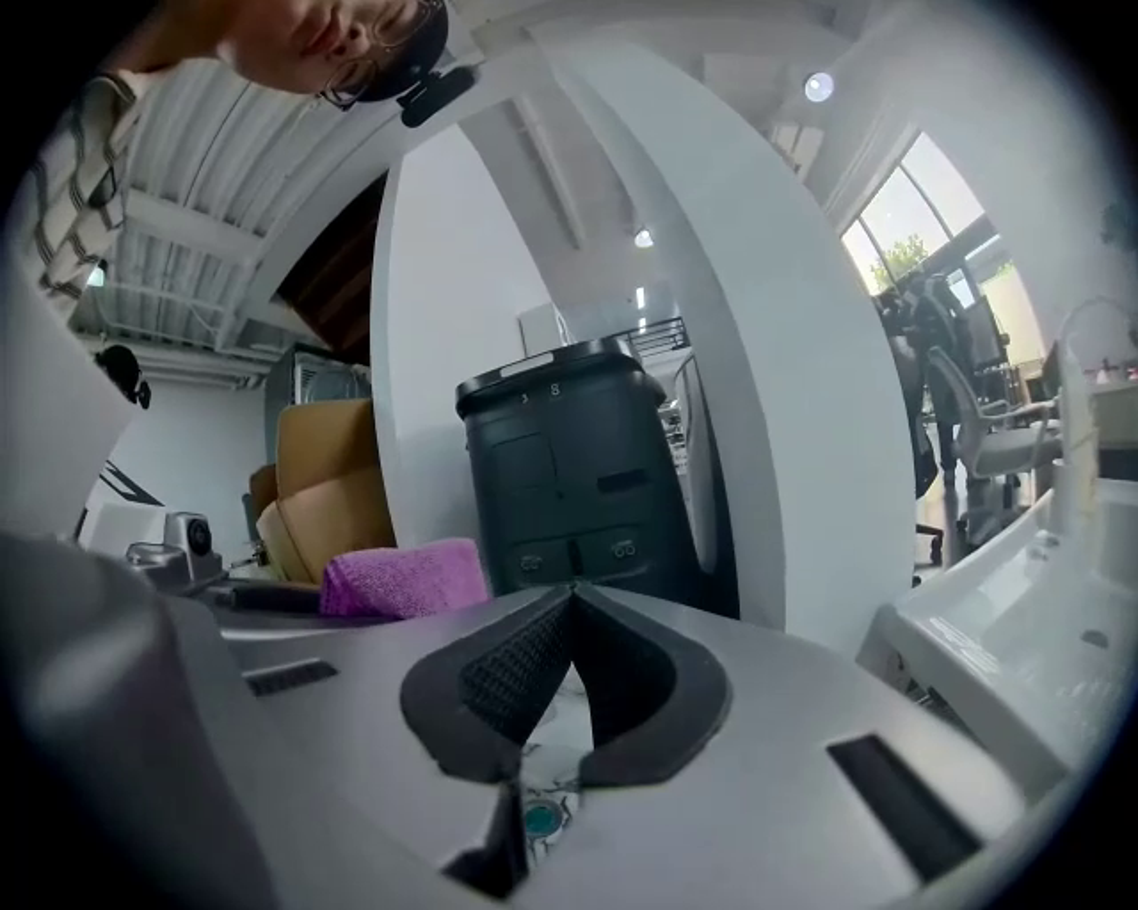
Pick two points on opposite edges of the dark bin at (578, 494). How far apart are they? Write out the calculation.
Real span ~ 49.9 cm
Edges: (479, 507), (673, 467)
Span in the image = sqrt((673 - 479)**2 + (507 - 467)**2) = 198 px
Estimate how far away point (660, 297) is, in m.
5.034
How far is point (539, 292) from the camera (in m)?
2.403
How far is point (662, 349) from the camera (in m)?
5.085
